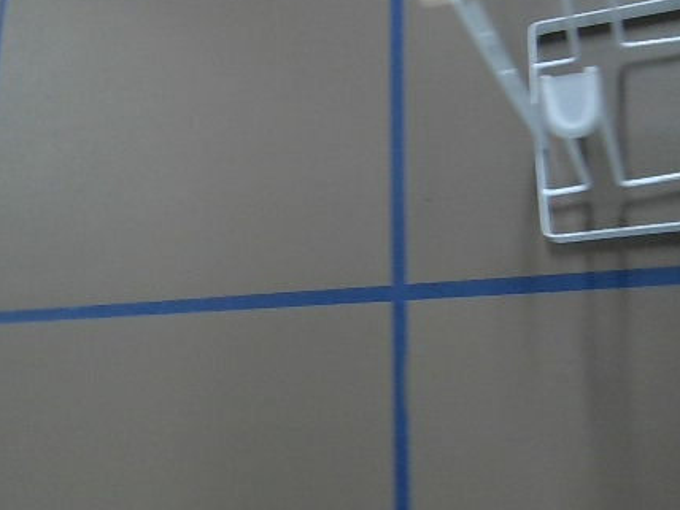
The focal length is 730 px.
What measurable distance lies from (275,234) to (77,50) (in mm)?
272

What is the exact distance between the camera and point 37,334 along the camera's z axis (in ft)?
1.91

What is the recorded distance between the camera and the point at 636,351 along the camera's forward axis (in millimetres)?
384

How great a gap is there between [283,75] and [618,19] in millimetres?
228

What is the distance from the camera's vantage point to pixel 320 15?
1.693 ft

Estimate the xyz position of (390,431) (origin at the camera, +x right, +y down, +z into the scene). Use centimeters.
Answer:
(2.9, 10.3, 43.8)

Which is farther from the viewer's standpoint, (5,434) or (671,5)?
(5,434)

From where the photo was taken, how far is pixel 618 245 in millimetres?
397

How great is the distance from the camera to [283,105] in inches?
20.30

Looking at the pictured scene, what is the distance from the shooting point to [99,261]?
567mm

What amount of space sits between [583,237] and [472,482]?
148mm

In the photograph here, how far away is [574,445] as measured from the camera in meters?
0.39

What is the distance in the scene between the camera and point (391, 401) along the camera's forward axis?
44.0 centimetres

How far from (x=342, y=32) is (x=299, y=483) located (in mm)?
299

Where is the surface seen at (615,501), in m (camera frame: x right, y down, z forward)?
(0.140, 0.125, 0.377)

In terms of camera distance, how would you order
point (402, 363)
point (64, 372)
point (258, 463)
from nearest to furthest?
point (402, 363) < point (258, 463) < point (64, 372)

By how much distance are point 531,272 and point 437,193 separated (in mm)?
77

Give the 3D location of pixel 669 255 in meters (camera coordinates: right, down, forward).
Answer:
(0.174, 0.000, 0.385)

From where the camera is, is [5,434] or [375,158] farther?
[5,434]

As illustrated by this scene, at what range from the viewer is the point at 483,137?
444 millimetres

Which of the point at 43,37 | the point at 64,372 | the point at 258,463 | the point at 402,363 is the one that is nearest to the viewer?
the point at 402,363

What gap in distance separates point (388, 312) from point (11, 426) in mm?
322

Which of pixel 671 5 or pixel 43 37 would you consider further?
pixel 43 37
